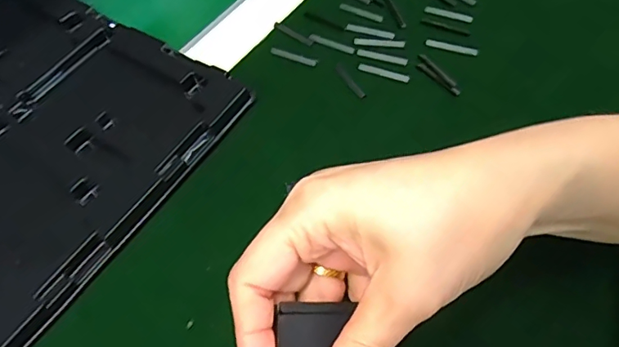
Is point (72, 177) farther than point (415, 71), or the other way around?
point (415, 71)

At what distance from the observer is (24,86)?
0.354 metres

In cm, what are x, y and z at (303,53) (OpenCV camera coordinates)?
(-0.4, -8.5, 35.5)

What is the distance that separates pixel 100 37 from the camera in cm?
37.4

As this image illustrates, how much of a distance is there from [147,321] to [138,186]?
7.6cm

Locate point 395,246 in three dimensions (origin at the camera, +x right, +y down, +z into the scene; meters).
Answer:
(0.029, 0.025, 0.175)

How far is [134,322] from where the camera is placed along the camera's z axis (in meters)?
0.266

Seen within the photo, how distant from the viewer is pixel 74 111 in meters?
0.340

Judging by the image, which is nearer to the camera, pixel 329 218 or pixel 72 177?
pixel 329 218

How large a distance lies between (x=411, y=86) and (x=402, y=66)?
0.019 meters

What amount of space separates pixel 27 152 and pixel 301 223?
0.759 ft

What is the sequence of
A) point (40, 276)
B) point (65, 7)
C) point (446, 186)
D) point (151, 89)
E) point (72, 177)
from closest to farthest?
point (446, 186) < point (40, 276) < point (72, 177) < point (151, 89) < point (65, 7)

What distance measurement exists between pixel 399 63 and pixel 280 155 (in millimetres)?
106

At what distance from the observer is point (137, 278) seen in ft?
0.898

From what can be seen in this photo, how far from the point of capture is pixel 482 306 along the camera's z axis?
25.9cm

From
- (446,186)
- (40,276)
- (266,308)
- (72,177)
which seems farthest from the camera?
(72,177)

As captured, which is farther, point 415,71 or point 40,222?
point 415,71

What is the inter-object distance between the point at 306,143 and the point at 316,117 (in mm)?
19

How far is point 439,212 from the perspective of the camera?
0.170m

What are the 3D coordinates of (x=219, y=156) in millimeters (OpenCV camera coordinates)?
(-56, -11, 314)

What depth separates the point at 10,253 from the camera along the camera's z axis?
0.282m

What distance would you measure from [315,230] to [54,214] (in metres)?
0.188

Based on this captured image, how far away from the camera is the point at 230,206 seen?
0.296 meters
